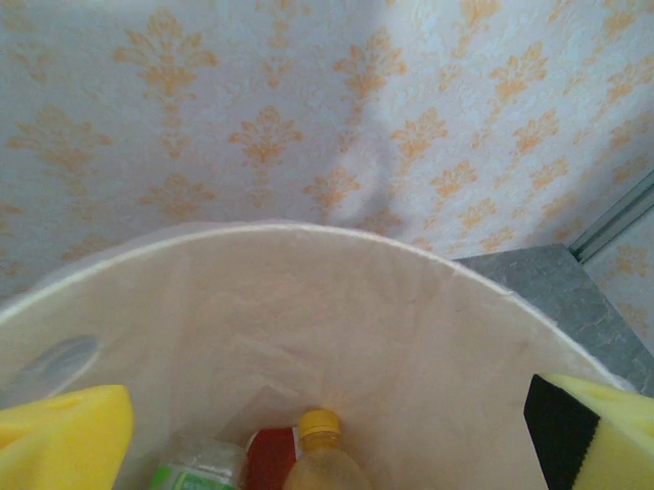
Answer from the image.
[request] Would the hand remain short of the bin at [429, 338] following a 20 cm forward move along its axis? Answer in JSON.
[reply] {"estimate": false}
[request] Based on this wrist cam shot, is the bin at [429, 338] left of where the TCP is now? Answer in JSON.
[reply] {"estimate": false}
